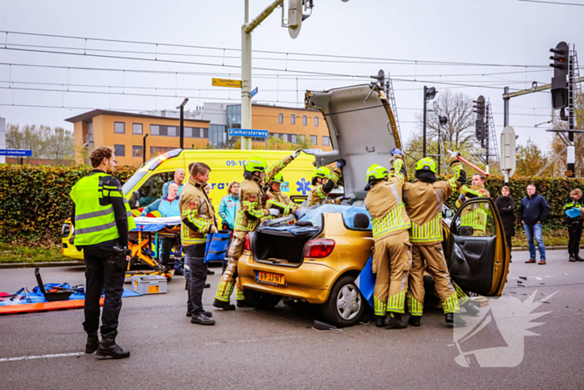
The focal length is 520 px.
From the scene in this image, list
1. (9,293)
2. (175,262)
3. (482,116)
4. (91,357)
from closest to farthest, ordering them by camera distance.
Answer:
(91,357) → (9,293) → (175,262) → (482,116)

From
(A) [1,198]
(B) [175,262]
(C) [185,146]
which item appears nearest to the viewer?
(B) [175,262]

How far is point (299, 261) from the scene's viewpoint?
22.0ft

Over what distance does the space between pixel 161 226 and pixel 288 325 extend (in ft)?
13.1

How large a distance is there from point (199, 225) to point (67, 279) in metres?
4.94

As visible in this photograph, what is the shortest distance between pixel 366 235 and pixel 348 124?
11.0ft

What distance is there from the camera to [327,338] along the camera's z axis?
18.7 feet

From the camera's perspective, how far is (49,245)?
13445 mm

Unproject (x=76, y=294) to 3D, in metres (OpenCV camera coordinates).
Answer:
(-3.20, 1.47, 7.68)

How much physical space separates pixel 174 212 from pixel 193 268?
14.6ft

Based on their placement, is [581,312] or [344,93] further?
[344,93]

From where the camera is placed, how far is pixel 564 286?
30.7ft

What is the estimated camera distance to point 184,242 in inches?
248

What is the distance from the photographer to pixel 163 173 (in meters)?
11.8

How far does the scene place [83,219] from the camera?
4.87 m

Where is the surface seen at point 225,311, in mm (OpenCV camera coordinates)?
(-896, 1579, 6992)

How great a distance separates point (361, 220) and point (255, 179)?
1599 mm

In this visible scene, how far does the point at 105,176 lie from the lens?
492cm

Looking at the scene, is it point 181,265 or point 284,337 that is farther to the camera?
point 181,265

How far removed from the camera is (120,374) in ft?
14.6

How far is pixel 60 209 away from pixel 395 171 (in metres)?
10.1

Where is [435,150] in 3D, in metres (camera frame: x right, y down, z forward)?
(11.65, -3.58, 41.88)

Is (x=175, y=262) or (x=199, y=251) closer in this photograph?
(x=199, y=251)
